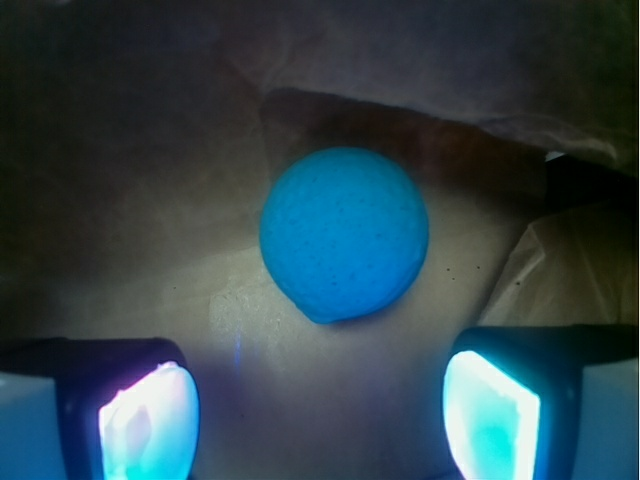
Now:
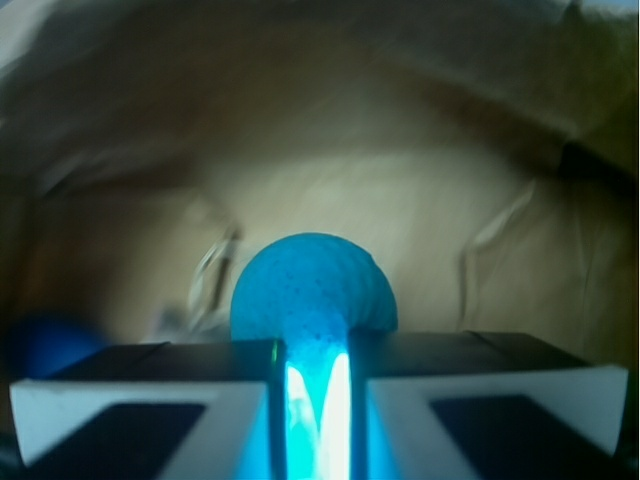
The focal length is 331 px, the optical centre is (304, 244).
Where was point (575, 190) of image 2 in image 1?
[577, 221]
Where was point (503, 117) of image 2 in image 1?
[462, 146]
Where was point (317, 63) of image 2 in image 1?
[175, 121]
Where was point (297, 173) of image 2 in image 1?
[195, 280]
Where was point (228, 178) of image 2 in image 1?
[94, 308]
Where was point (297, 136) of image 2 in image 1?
[182, 228]
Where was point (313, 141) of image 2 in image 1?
[207, 230]
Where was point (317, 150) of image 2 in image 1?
[216, 242]
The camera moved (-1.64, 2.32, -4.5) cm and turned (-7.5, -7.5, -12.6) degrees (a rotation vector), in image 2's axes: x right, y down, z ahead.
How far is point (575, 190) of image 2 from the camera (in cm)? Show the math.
Same point in image 1: (577, 221)
Lens distortion: too large to triangulate
Depth by eye ≈ 12.6 cm
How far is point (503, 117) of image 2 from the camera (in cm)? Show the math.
Same point in image 1: (462, 146)
Lens distortion: too large to triangulate
Depth by eye ≈ 12.8 cm
